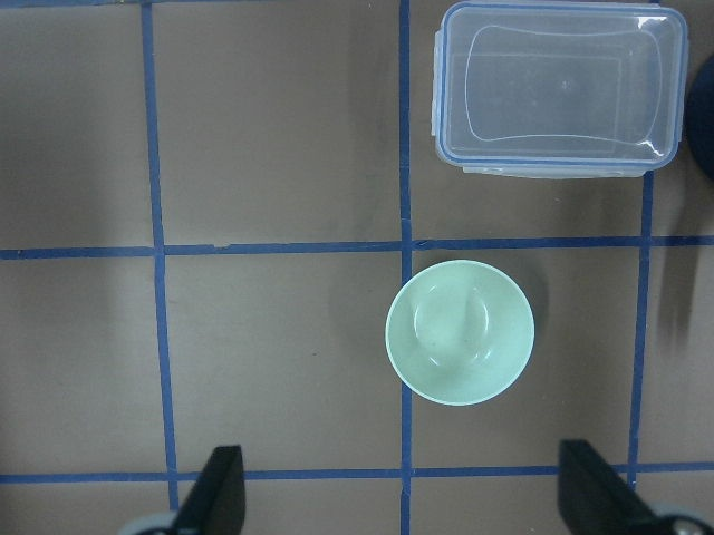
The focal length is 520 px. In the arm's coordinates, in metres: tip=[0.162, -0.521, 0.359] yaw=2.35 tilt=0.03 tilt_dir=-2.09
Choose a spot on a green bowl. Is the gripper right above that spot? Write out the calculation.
Green bowl: at (460, 334)
Going straight down, the gripper lands at: (376, 302)
Gap right in the picture ≈ 0.085 m
Gap up in the picture ≈ -0.033 m
Picture right, in the arm's axes = (cos(yaw), sin(yaw)) = (cos(2.35), sin(2.35)) = (-0.703, 0.711)
Picture up, in the arm's axes = (-sin(yaw), cos(yaw)) = (-0.711, -0.703)
Move = gap right × picture right + gap up × picture up = 0.085 × (-0.703, 0.711) + (-0.033) × (-0.711, -0.703) = (-0.036, 0.084) m
Goal = tip + move = (0.162, -0.521) + (-0.036, 0.084) = (0.126, -0.437) m
Length of the move = √((-0.036)² + 0.084²) = 0.091 m
Lined up (within 0.02 m)? 0.091 ≥ 0.02, so no
